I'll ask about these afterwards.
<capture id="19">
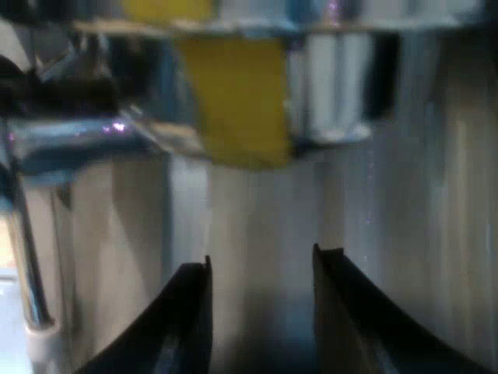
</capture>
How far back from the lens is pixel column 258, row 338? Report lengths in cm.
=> approximately 19.9 cm
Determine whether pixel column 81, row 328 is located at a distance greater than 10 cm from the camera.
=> yes
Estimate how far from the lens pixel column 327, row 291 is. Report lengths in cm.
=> approximately 9.7 cm
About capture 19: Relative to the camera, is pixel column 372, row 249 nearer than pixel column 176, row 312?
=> no
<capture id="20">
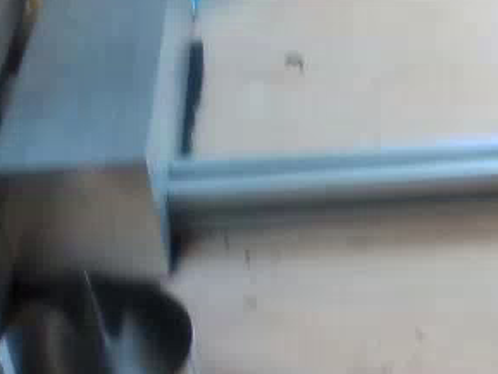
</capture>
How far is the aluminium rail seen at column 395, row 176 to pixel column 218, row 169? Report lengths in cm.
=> approximately 9.2 cm
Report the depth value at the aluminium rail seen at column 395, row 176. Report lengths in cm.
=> approximately 53.9 cm
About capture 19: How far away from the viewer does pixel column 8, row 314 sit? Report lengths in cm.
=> approximately 25.9 cm
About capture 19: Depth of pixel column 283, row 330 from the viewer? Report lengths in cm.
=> approximately 19.8 cm
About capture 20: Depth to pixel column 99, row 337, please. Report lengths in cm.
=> approximately 41.0 cm
